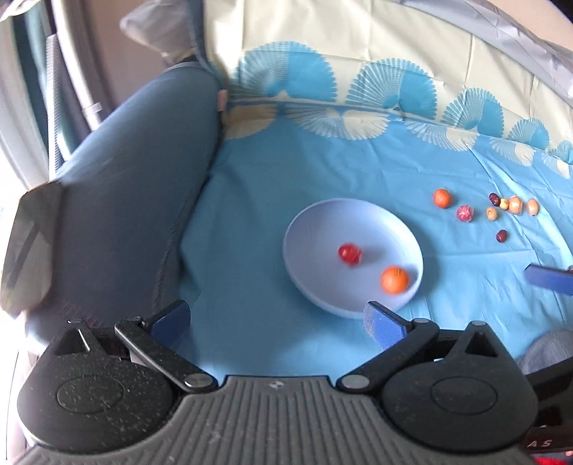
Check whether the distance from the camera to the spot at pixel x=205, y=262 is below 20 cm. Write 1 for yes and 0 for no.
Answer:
0
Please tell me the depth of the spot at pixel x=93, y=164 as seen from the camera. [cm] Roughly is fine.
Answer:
26 cm.
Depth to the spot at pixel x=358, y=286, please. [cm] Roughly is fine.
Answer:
Maybe 33 cm.
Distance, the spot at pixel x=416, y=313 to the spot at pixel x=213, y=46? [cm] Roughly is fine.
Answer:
Around 70 cm, point to point.
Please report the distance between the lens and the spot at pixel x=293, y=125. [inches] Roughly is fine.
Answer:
The depth is 24 in.
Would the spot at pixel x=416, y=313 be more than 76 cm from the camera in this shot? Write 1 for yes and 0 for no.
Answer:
0
